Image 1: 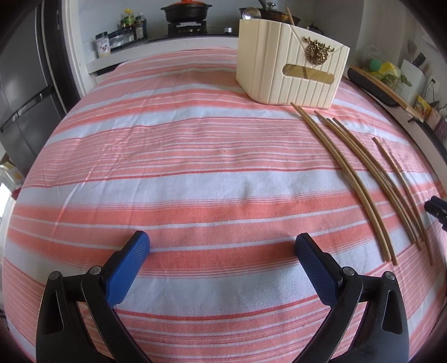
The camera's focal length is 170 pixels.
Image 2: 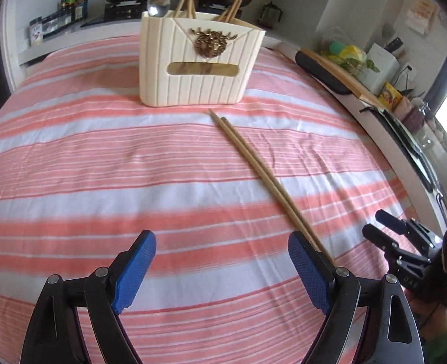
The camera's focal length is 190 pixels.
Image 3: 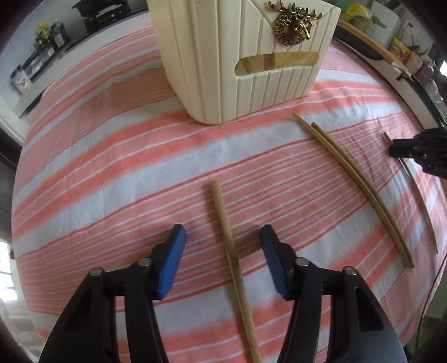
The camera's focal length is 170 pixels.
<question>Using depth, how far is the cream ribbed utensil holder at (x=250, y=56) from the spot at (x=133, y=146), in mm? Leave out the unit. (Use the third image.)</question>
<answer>128</answer>
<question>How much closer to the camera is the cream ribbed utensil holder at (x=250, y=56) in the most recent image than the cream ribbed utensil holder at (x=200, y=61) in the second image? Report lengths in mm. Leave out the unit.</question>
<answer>101</answer>
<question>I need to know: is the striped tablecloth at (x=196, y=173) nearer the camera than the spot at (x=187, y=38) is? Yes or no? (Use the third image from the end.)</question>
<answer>yes</answer>
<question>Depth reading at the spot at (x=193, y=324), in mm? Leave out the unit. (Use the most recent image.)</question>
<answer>95</answer>
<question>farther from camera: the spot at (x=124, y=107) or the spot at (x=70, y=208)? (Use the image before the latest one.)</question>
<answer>spot at (x=124, y=107)</answer>
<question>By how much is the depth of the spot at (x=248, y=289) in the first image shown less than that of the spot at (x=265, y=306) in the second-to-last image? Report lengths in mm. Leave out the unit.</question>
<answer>38</answer>
